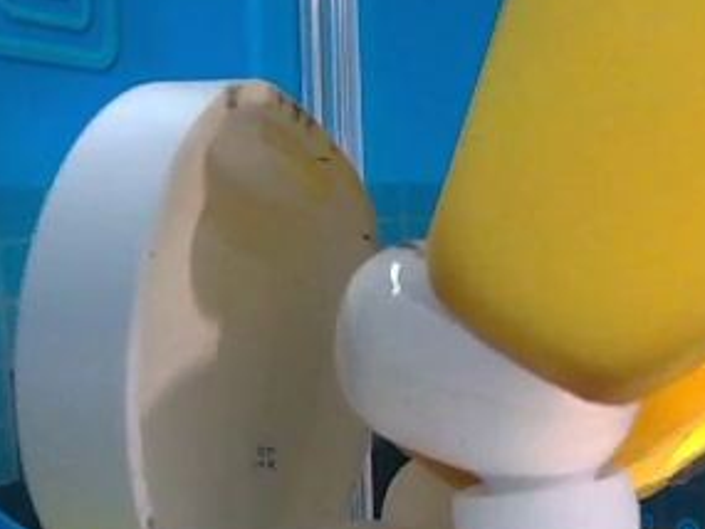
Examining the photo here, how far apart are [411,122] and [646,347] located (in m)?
0.783

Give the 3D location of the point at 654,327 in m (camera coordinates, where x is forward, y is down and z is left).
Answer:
(0.049, 0.003, -0.016)

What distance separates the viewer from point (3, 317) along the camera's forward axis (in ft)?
1.944

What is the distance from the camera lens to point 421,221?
824mm

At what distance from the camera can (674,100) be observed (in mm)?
48

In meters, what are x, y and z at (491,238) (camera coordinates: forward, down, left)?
(0.052, -0.001, -0.008)

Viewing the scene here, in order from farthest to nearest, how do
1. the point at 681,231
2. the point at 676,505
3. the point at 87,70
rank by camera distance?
the point at 676,505
the point at 87,70
the point at 681,231

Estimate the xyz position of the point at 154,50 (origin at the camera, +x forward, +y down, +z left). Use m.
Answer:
(0.697, -0.146, 0.133)

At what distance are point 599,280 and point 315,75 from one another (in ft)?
2.621

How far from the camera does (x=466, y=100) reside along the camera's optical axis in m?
0.796

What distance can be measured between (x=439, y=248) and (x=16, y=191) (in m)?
0.583

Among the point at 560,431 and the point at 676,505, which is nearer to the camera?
the point at 560,431

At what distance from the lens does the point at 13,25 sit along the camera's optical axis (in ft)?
1.971

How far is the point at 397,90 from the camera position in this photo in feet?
2.714

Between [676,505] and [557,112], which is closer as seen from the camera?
[557,112]

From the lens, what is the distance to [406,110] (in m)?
0.824

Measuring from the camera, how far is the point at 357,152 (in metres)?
0.842

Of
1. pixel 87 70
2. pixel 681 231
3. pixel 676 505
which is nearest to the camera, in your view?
pixel 681 231

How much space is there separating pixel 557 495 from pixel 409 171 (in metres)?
0.773

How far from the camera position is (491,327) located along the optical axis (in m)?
0.053

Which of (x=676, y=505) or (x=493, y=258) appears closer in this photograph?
(x=493, y=258)

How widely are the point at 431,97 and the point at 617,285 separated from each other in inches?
30.58

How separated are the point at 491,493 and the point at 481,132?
2.5cm
